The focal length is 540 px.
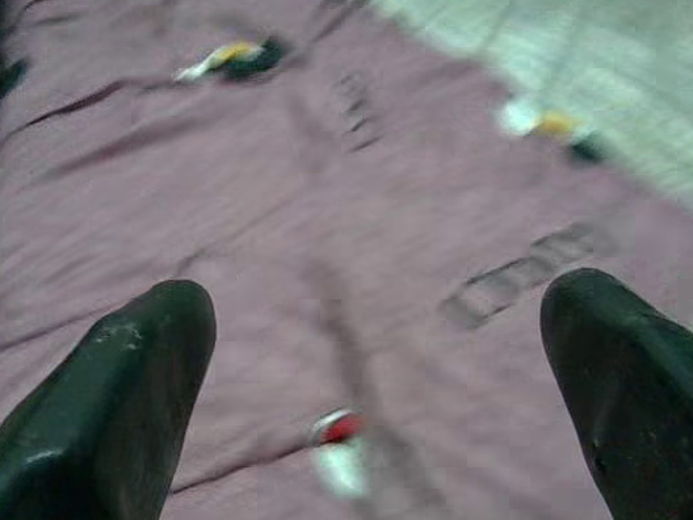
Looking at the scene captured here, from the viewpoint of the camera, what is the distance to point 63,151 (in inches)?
17.32

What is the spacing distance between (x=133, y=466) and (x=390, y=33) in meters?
0.62

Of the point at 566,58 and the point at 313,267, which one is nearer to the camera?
the point at 313,267

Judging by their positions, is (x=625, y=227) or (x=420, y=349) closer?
(x=420, y=349)

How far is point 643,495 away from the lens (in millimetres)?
70

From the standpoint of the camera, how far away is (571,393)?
3.56 inches

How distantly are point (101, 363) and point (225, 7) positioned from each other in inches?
28.08

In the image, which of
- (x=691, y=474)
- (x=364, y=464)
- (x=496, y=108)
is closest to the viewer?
(x=691, y=474)

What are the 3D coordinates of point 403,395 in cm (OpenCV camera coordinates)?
(2.4, 5.7, 22.3)

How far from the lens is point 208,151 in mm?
429

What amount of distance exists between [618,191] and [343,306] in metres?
0.23

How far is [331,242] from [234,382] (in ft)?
0.38

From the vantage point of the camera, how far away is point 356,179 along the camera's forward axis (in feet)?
1.30

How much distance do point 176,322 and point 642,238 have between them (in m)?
0.32

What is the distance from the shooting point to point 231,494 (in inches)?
8.53

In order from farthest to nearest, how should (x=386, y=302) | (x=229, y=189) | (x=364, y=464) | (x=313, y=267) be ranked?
(x=229, y=189), (x=313, y=267), (x=386, y=302), (x=364, y=464)

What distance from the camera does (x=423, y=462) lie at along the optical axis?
0.20 m

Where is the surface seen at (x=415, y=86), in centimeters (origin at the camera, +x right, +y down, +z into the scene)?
(6.3, -15.9, 49.7)

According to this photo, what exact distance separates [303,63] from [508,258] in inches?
13.88

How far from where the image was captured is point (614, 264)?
0.28 metres

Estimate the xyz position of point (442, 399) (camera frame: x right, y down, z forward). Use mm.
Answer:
(38, 55, 210)

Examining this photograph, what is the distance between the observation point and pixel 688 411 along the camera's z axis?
0.06 meters

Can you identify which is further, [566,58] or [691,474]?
[566,58]
